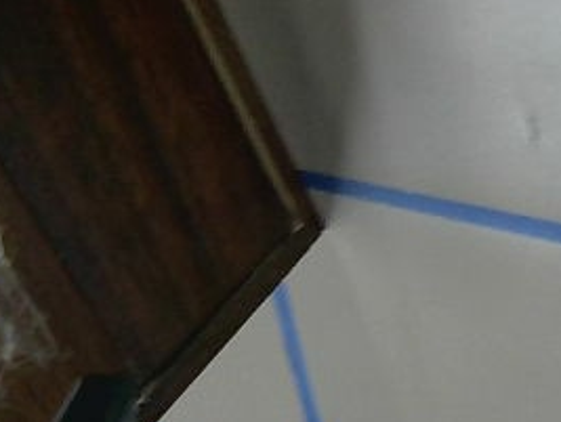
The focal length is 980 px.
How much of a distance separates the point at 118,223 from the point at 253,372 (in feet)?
0.736

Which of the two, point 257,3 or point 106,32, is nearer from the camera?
point 106,32

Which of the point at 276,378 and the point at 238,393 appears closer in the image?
the point at 276,378

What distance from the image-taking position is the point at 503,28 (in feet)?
1.035

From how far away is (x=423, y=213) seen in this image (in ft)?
1.291

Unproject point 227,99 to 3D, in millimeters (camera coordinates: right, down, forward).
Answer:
(-20, -43, 383)

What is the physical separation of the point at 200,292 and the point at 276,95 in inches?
3.37

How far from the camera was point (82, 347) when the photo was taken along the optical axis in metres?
0.335

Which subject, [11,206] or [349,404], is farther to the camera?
[349,404]

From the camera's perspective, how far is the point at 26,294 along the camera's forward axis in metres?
0.318

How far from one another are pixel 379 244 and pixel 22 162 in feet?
0.542

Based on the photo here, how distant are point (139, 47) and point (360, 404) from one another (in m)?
0.238

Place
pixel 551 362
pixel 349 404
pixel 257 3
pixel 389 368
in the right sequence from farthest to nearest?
pixel 349 404 > pixel 389 368 > pixel 551 362 > pixel 257 3

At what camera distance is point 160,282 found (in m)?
0.361

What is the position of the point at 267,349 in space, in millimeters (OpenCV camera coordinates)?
(-6, 73, 526)

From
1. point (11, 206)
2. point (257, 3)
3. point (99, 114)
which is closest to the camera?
point (11, 206)

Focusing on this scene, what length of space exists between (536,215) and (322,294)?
0.138 metres

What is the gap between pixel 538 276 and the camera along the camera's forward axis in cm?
37.8

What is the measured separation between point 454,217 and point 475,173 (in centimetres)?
2.7

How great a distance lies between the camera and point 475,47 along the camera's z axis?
1.072ft

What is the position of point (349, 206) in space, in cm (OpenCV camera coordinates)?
(2.9, -0.2, 41.7)

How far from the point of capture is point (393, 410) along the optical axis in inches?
19.45

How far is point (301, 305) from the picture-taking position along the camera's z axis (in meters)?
0.482
